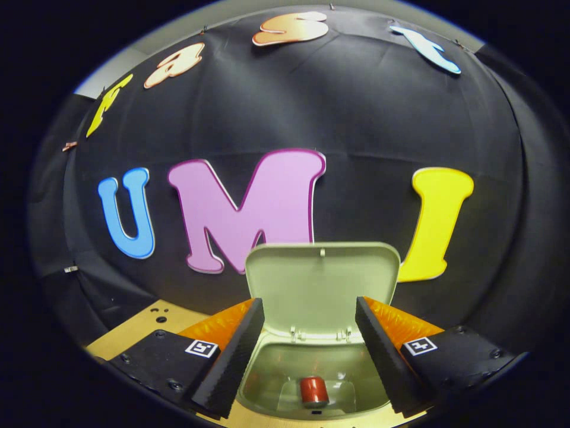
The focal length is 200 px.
### Need depth of the spot at (x=222, y=296) from the camera.
0.488 metres

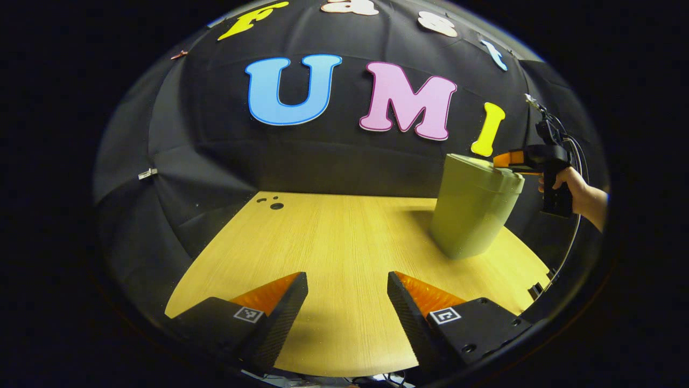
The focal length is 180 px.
### Need depth of the spot at (x=428, y=92) from the camera.
0.448 metres

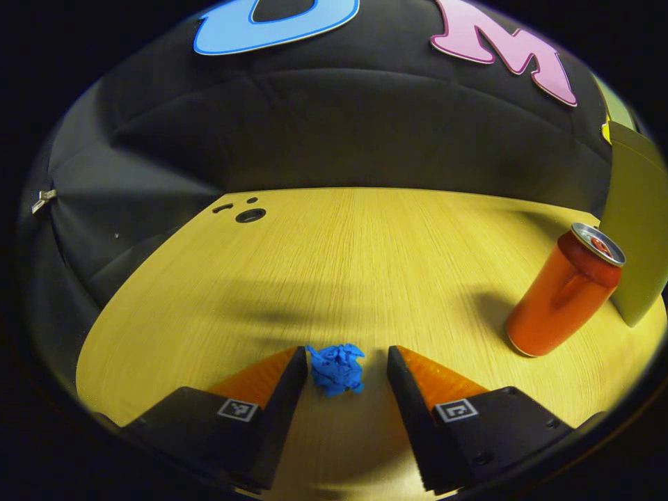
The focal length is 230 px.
### Need depth of the blue crumpled paper near (x=335, y=369) from the camera.
0.121 metres

